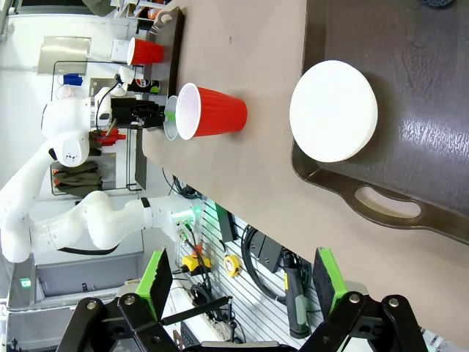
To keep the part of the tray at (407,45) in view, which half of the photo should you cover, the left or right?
left
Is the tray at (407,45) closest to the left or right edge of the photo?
right
